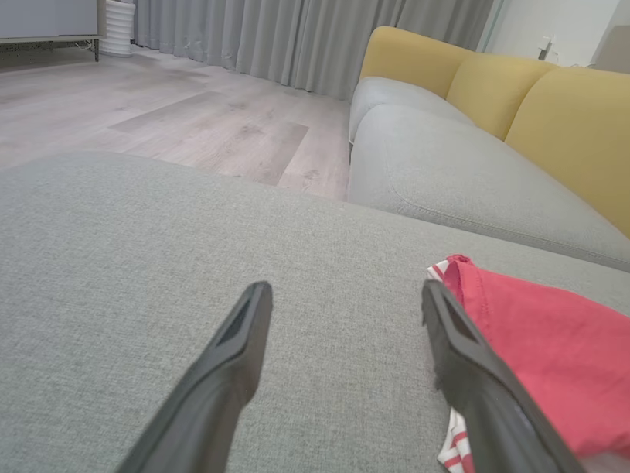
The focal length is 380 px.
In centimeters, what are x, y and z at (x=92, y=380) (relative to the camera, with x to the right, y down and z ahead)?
(-11.2, 7.2, 19.1)

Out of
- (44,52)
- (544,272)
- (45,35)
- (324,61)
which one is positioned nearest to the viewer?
(544,272)

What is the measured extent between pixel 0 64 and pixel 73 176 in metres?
2.361

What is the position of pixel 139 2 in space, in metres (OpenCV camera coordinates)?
(-1.529, -2.040, 3.479)

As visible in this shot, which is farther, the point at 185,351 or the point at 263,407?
the point at 185,351

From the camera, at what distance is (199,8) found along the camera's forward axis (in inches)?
135.92

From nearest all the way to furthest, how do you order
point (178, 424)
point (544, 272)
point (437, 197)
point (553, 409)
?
point (178, 424) < point (553, 409) < point (544, 272) < point (437, 197)

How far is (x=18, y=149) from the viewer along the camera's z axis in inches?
49.15

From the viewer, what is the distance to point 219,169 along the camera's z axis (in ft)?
4.796

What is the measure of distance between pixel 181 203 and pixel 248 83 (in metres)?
3.177

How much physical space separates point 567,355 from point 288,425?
0.587 feet

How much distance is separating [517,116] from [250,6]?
9.046 feet

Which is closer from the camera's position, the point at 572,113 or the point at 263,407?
the point at 263,407

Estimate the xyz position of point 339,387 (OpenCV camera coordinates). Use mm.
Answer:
(14, 87, 210)

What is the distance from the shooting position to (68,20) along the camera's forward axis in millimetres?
2278

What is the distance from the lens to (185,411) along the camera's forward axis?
0.064m

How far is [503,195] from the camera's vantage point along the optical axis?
704 mm

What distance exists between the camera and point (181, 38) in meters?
3.572

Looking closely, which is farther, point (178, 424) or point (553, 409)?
point (553, 409)

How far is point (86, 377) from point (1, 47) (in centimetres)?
295.2

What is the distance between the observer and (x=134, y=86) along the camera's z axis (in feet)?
7.518

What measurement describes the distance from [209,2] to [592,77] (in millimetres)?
3271

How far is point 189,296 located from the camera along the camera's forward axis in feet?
0.829
